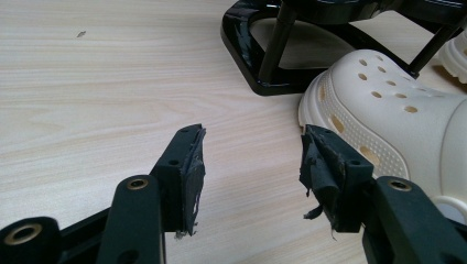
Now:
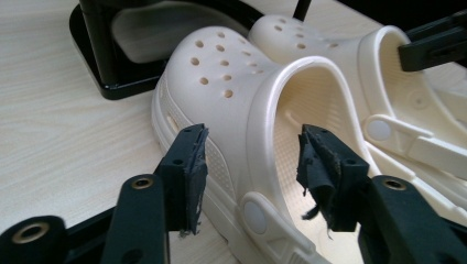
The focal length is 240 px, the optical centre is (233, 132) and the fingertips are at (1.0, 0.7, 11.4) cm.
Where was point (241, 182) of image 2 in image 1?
[426, 186]
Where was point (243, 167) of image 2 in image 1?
[432, 173]
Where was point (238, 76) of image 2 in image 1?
[412, 96]
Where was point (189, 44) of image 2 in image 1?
[354, 61]
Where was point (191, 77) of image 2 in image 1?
[362, 89]
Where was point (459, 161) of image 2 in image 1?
out of view
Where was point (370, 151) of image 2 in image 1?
out of view
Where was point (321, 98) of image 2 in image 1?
out of view
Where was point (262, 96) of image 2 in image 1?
[464, 116]
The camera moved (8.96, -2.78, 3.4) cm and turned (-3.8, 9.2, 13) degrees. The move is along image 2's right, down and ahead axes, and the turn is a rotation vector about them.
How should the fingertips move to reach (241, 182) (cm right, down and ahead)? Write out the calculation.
Match in image 1: (426, 186)
Lens distortion: small
With the camera's turn undone = (426, 186) rotated by (3.8, -9.2, -13) degrees = (373, 129)
Shift in x = 373 − 241 = 132 px
Pixels from centre = 373 − 233 = 140 px
Depth = (focal length × move right − pixels from centre × move ahead) ÷ shift = (240 × 8.96 − 140 × 3.4) ÷ 132 = (2150.4 − 476) ÷ 132 = 1674.4 ÷ 132 = 12.7 cm
Right of the camera = (x − centre x) × depth ÷ focal length = (241 − 233) × 12.7 ÷ 240 = 0.4 cm
Down from the camera = (y − centre y) × depth ÷ focal length = (182 − 132) × 12.7 ÷ 240 = 2.6 cm
Offset = (right, down, depth) − fingertips = (0.4, 2.6, 12.7) − (1.0, 0.7, 11.4) = (-0.6, 1.9, 1.3) cm
Between the fingers? no
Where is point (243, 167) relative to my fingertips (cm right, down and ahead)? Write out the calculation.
Match in image 1: (432, 173)
Lens distortion: small
With the camera's turn undone = (432, 173) rotated by (3.8, -9.2, -13) degrees = (376, 117)
Shift in x = 376 − 243 = 133 px
Pixels from centre = 376 − 233 = 143 px
Depth = (focal length × move right − pixels from centre × move ahead) ÷ shift = (240 × 8.96 − 143 × 3.4) ÷ 133 = (2150.4 − 486.2) ÷ 133 = 1664.2 ÷ 133 = 12.5 cm
Right of the camera = (x − centre x) × depth ÷ focal length = (243 − 233) × 12.5 ÷ 240 = 0.5 cm
Down from the camera = (y − centre y) × depth ÷ focal length = (167 − 132) × 12.5 ÷ 240 = 1.8 cm
Offset = (right, down, depth) − fingertips = (0.5, 1.8, 12.5) − (1.0, 0.7, 11.4) = (-0.5, 1.1, 1.1) cm
Between the fingers? maybe
